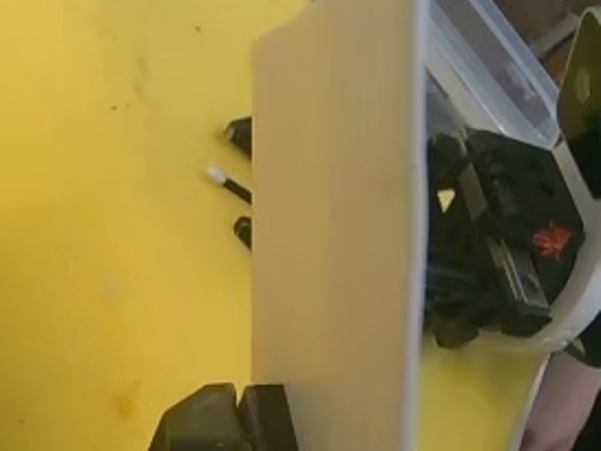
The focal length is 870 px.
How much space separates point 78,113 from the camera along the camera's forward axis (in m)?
0.214

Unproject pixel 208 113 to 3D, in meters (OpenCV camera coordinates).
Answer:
(-0.028, -0.033, 0.267)

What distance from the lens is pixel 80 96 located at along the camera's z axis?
0.219 meters

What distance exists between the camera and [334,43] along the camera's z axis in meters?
0.074

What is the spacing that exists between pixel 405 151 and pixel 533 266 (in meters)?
0.219

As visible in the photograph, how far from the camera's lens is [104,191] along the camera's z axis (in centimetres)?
20.4

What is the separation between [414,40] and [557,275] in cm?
22.6

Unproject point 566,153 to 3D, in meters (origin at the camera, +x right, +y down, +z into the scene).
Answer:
(0.079, -0.020, 0.278)

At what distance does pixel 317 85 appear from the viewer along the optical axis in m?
0.077

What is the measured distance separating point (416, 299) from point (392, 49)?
1.8cm

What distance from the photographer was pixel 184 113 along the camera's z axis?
0.842 feet

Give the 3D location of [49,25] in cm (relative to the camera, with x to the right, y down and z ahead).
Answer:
(-6.5, -5.1, 22.8)

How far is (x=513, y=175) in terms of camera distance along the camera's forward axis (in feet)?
0.889

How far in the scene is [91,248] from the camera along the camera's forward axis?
0.187 metres

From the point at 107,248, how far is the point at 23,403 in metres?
0.052

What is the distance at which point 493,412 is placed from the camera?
315mm

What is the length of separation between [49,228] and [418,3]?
13.4 cm

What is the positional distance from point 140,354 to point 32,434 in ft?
0.130
